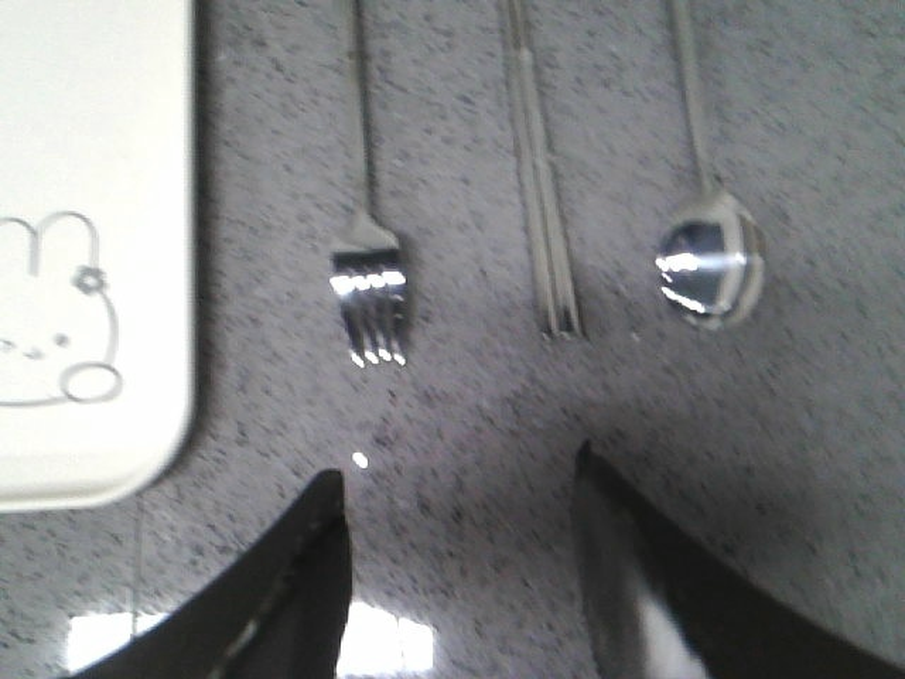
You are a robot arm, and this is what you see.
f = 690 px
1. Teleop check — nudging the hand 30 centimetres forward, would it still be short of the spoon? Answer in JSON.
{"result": false}
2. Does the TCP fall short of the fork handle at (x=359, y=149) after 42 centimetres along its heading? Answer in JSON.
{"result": false}
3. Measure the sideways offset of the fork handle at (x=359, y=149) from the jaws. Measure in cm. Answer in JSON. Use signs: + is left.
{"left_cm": 3.8}
